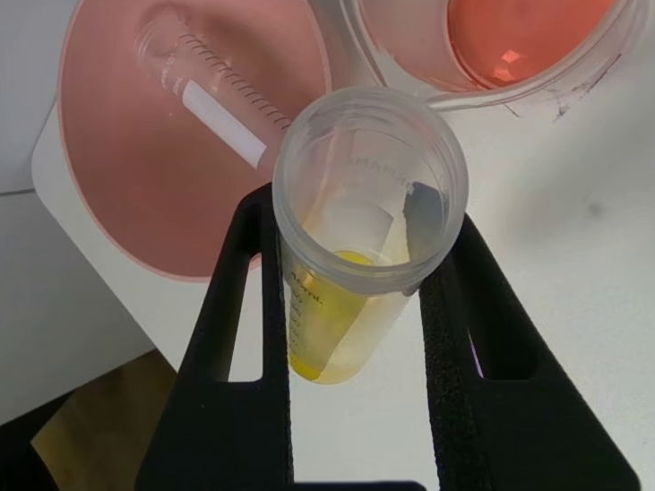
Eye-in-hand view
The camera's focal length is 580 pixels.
[request] Is the spot at (364, 20) in excess of 360 mm from the lens? Write 1 for yes and 0 for no.
[reply] 0
[request] Range to the spot at (214, 182)? (Unit: millimeters) No need to be exact.
[reply] 312 mm
[request] how far away is the spot at (3, 90) from the camera in this shot
(Unit: millimeters) No need to be exact.
[reply] 340 mm
